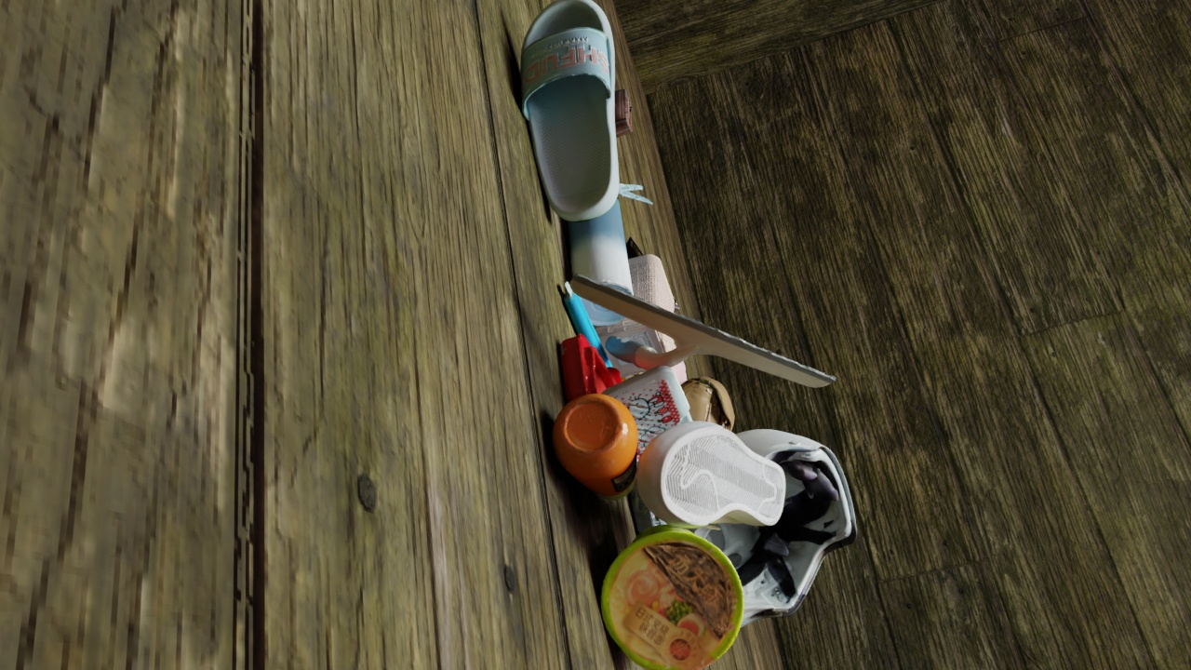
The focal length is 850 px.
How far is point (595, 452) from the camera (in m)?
0.67
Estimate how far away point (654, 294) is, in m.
0.94
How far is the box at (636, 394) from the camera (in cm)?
81.8
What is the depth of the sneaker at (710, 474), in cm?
75.7
